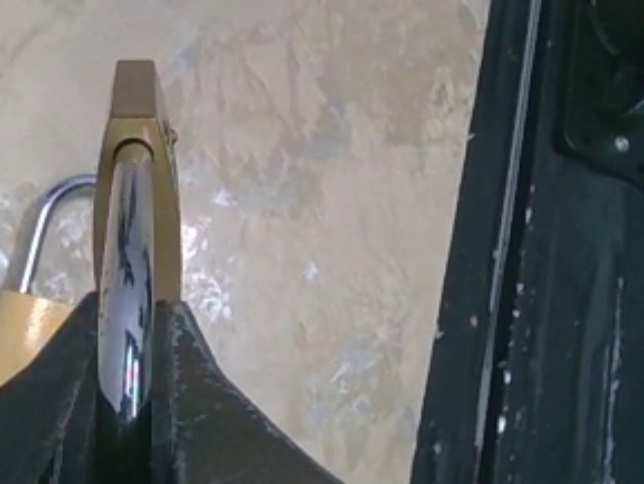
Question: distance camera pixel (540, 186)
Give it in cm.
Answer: 49.2 cm

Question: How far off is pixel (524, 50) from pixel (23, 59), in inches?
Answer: 11.7 in

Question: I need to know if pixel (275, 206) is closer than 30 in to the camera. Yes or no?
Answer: yes

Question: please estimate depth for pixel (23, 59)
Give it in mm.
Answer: 362 mm

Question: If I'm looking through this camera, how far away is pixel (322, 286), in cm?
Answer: 41.0 cm

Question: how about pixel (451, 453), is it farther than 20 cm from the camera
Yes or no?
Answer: yes

